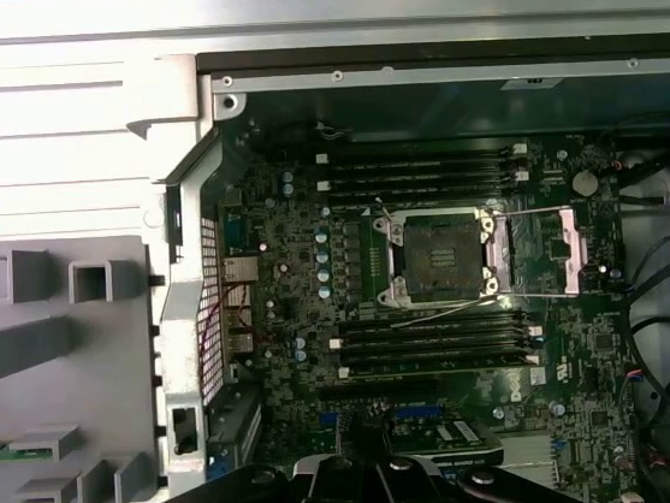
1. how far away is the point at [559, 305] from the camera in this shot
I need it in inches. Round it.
14in
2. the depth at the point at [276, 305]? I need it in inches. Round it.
14in
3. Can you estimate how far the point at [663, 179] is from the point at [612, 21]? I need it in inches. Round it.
5in
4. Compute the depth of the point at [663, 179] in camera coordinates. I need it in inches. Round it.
15in
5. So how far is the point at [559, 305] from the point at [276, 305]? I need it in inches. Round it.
9in
